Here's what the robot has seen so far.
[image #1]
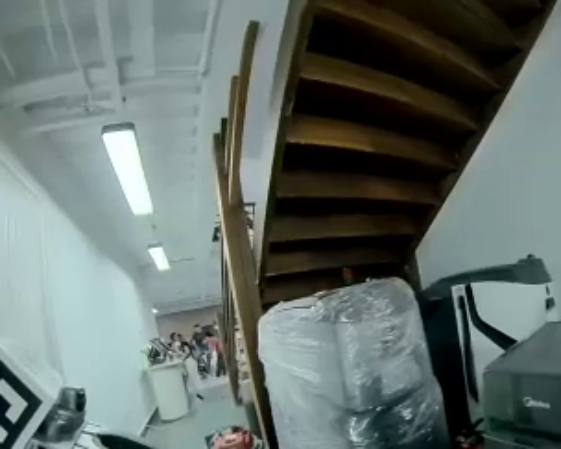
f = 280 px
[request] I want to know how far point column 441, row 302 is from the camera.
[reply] About 4.0 ft.
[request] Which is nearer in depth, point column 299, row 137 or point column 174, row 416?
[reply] Point column 299, row 137.
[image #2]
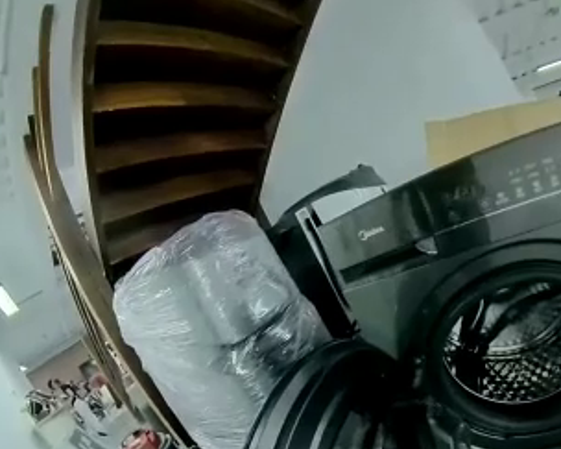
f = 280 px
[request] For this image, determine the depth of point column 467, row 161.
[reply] About 1.2 ft.
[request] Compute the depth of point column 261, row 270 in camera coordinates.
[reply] About 3.3 ft.
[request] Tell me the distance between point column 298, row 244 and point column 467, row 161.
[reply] About 3.8 ft.
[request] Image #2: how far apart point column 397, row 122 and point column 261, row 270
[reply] About 3.8 ft.
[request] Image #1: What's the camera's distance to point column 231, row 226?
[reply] About 5.9 ft.
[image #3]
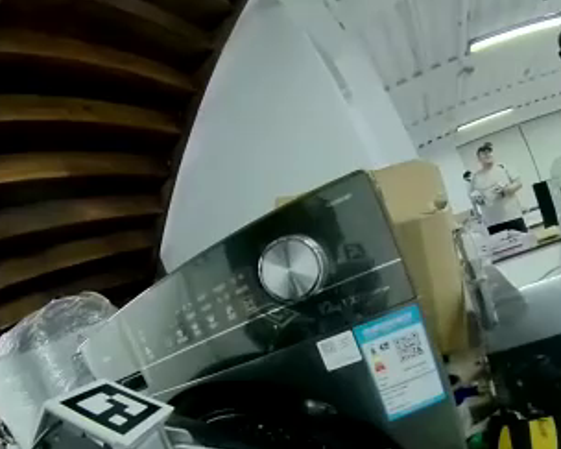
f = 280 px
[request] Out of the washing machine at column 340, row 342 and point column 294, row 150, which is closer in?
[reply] The washing machine at column 340, row 342.
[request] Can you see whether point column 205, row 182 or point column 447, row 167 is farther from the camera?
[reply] Point column 447, row 167.
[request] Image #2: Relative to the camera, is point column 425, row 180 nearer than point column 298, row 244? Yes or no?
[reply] Yes.
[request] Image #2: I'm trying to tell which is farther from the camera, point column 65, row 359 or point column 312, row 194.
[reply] Point column 65, row 359.
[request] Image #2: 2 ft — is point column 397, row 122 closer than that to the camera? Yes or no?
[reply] No.
